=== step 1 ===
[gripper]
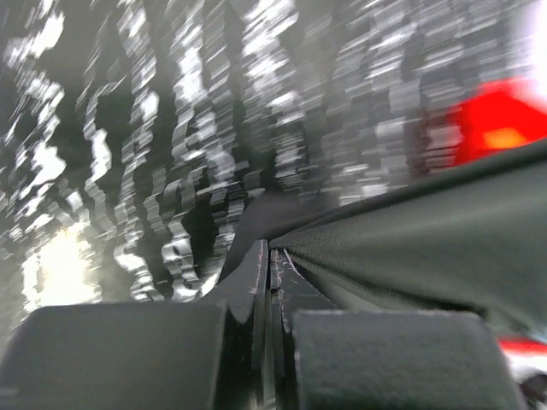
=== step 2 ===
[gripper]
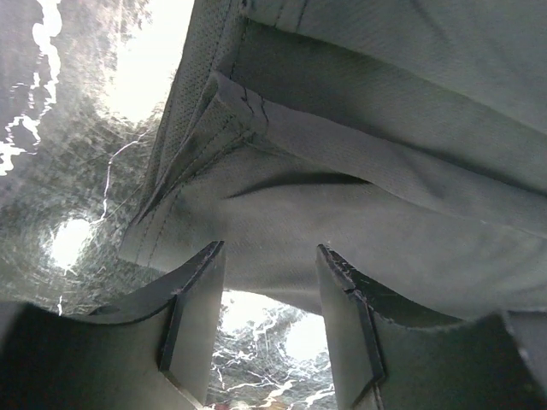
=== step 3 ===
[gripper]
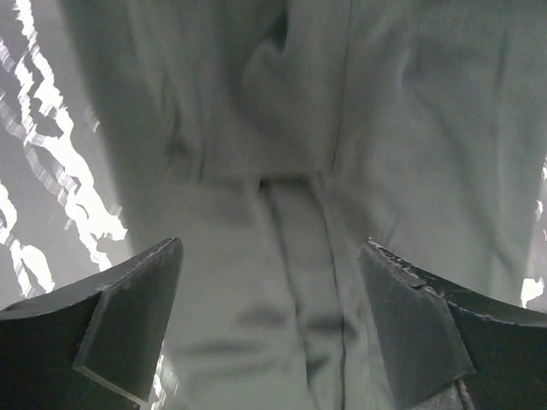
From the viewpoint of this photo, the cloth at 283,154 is 176 mm away.
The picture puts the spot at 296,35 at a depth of 157 mm.
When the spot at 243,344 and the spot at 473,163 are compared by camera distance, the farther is the spot at 243,344.
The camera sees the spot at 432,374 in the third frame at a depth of 85 mm.
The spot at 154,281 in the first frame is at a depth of 407 mm.
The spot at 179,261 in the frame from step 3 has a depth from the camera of 152 mm.
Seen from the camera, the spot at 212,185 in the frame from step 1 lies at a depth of 441 mm.
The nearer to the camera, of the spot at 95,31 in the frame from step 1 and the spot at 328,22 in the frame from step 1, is the spot at 95,31 in the frame from step 1.
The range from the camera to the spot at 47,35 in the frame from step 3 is 163 mm.
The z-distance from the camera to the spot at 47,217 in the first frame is 367 mm.
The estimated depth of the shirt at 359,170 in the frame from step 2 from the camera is 134 mm.
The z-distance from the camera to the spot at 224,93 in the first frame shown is 453 mm.
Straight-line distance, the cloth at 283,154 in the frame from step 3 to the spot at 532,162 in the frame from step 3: 131 mm.
